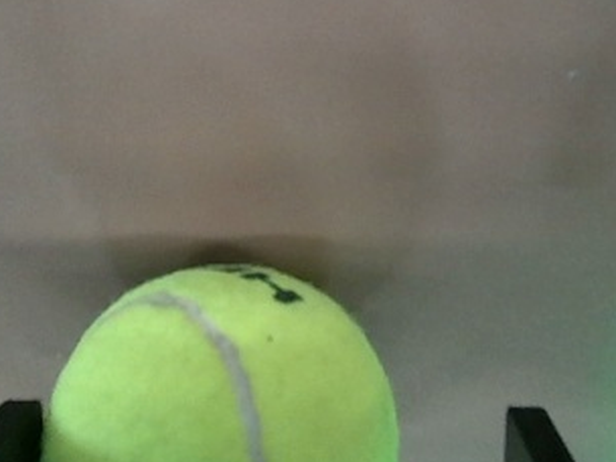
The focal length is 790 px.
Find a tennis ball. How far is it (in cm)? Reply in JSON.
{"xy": [221, 438], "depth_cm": 12.6}
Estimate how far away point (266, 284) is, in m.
0.143
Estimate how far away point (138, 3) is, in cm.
11.9
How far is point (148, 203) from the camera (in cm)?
14.4
